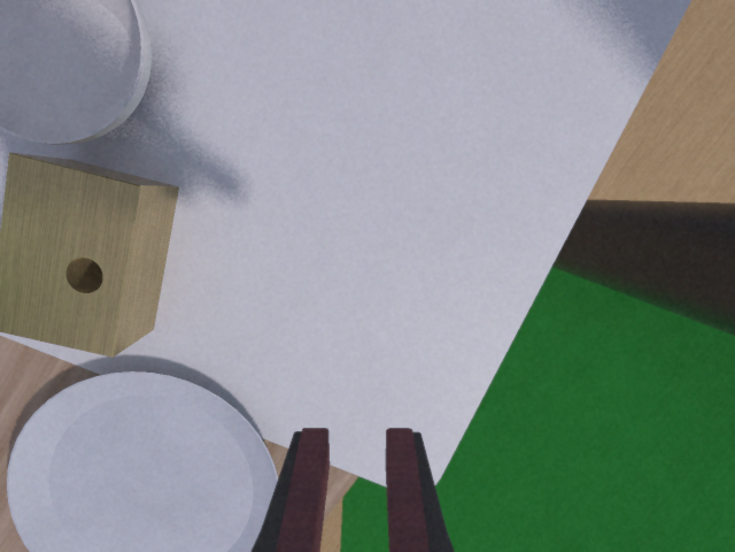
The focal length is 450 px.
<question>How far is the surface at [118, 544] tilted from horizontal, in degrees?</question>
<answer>0 degrees</answer>
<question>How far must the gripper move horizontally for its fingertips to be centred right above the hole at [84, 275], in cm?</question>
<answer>11.9 cm</answer>
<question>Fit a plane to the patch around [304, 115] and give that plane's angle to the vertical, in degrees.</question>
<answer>90 degrees</answer>
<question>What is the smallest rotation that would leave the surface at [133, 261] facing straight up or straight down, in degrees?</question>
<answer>89 degrees</answer>
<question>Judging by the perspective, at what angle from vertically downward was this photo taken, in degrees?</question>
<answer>10 degrees</answer>
